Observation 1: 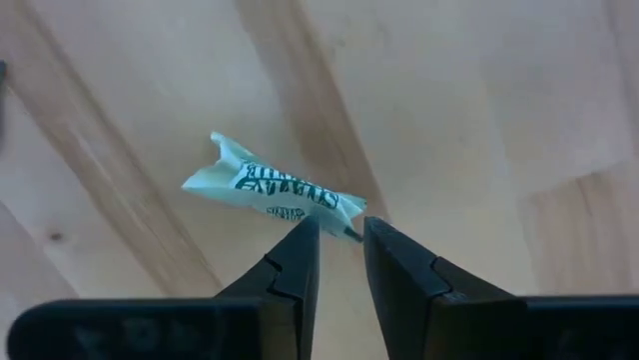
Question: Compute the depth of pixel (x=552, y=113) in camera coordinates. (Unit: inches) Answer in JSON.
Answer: {"result_in": 4.1}

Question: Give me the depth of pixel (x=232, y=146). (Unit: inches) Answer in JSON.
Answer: {"result_in": 4.4}

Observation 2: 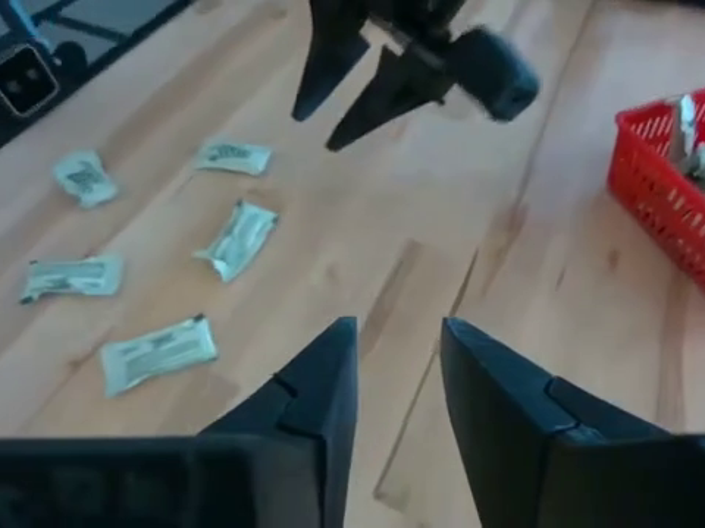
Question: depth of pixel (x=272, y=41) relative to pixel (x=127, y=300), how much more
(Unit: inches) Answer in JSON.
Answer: {"result_in": 6.3}

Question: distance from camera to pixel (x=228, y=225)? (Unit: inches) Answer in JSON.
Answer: {"result_in": 12.4}

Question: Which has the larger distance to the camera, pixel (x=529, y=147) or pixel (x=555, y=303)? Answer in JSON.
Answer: {"result": "pixel (x=529, y=147)"}

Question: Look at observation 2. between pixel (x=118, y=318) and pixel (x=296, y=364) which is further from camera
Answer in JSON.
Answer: {"result": "pixel (x=118, y=318)"}

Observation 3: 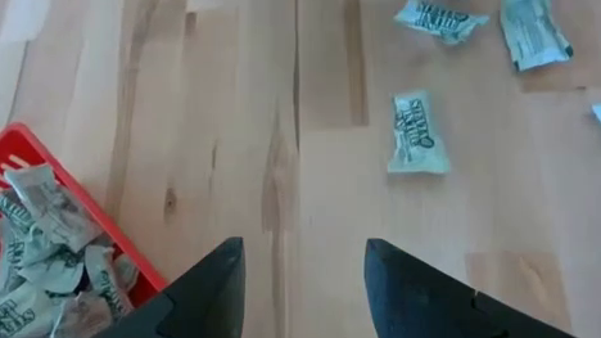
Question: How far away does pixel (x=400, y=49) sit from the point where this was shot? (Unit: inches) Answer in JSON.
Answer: {"result_in": 10.9}

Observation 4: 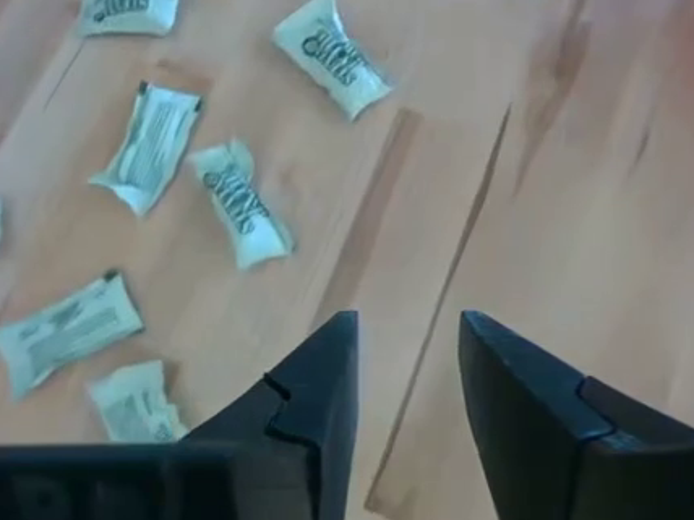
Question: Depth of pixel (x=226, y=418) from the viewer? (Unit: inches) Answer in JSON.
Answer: {"result_in": 2.6}

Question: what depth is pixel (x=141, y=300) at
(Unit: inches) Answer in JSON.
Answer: {"result_in": 8.8}

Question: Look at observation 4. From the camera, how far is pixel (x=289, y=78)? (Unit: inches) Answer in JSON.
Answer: {"result_in": 9.4}

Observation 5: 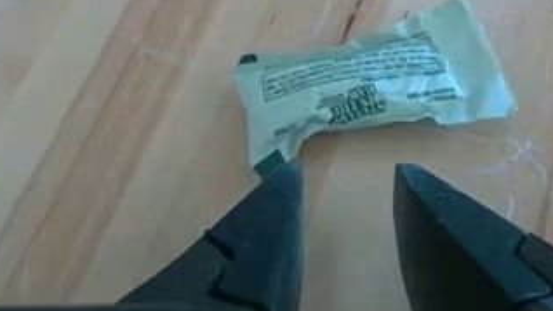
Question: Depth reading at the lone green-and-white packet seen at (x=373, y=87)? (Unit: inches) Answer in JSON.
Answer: {"result_in": 4.7}

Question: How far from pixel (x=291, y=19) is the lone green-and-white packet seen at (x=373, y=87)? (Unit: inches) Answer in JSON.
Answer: {"result_in": 1.3}

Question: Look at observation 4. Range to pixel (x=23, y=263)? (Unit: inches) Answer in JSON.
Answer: {"result_in": 9.3}

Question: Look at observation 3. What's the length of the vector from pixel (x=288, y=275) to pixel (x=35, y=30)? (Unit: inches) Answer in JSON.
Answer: {"result_in": 11.9}

